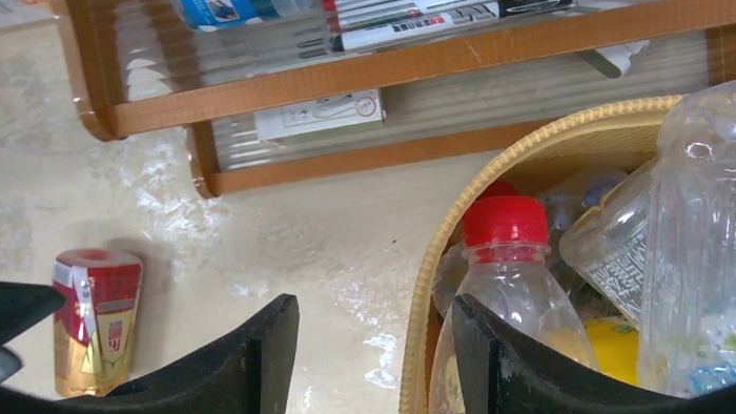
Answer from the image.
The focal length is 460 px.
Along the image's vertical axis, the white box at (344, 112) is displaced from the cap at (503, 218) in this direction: up.
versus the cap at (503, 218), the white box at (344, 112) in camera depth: farther
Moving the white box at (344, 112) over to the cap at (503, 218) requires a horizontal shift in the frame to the right.
